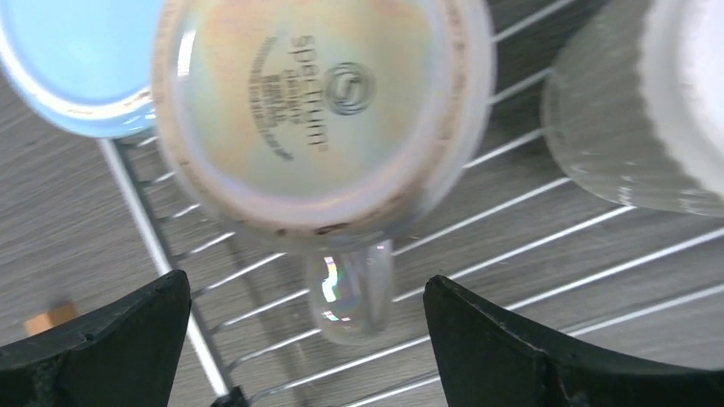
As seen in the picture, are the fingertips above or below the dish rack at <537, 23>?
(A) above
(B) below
B
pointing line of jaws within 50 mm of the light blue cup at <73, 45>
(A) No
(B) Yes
A
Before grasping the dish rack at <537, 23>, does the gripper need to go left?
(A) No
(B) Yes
A
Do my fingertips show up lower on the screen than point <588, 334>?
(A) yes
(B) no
B
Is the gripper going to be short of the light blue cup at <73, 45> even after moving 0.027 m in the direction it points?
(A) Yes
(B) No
A
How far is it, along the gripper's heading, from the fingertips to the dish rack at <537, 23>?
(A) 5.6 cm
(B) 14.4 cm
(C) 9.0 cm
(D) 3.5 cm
B
